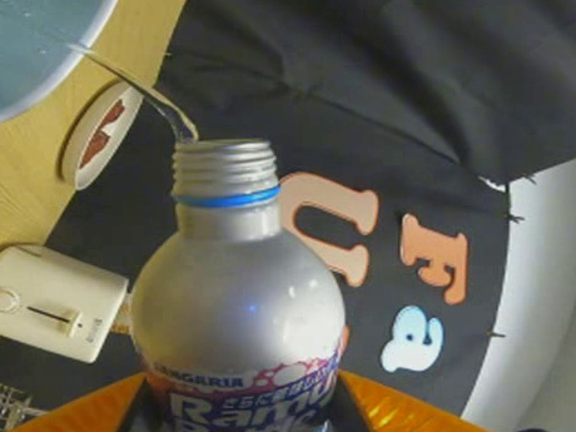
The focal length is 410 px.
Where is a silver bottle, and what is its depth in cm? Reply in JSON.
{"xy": [237, 317], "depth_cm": 9.8}
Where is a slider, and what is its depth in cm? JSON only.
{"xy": [68, 321], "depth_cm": 43.5}
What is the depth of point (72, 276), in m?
0.442
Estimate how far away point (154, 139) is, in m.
0.764
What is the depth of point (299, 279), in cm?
10.5
